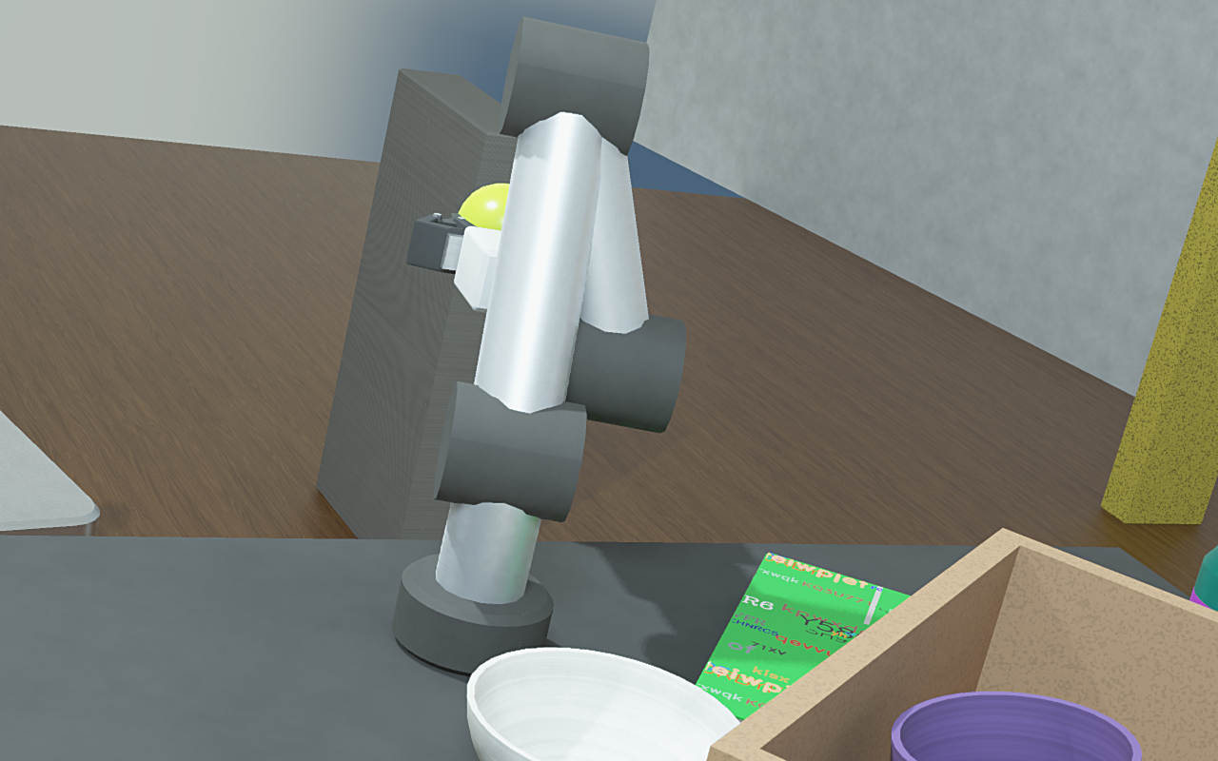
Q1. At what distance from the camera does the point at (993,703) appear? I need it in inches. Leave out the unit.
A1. 33.7

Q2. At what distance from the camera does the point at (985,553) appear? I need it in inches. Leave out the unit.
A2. 38.0

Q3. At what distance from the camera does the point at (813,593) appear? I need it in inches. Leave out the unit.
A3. 49.3

